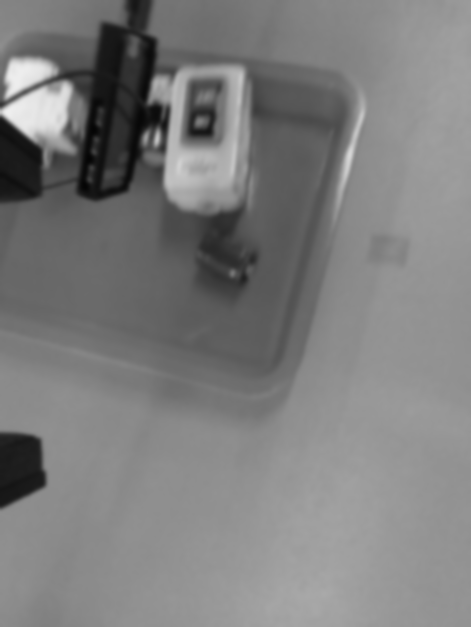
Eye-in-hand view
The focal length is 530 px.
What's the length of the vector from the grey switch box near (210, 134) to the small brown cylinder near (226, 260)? 9.4 cm
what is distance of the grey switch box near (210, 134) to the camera 40.6 cm
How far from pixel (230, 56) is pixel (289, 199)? 12.2 cm
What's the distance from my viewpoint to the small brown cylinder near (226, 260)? 41.9 cm
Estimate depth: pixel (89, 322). 45.1 cm
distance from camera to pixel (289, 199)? 44.4 cm
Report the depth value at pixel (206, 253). 42.1 cm
